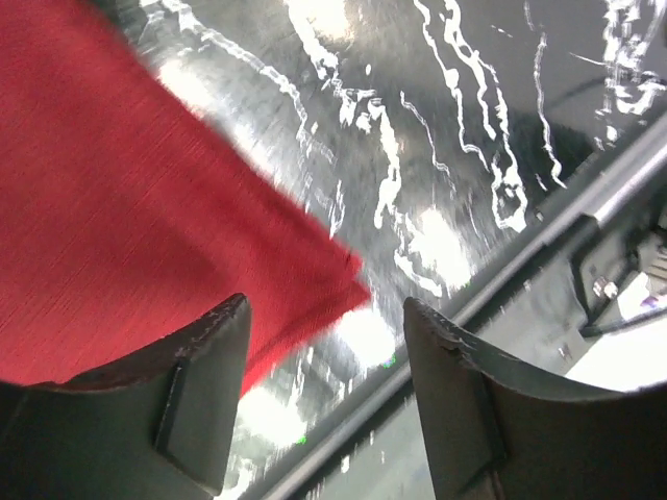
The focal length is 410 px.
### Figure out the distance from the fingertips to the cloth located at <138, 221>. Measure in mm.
That's about 73 mm.

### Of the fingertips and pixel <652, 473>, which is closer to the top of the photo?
The fingertips are nearer the top of the photo than pixel <652, 473>.

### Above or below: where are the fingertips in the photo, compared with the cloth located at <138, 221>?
The fingertips appear below the cloth located at <138, 221> in the photo.

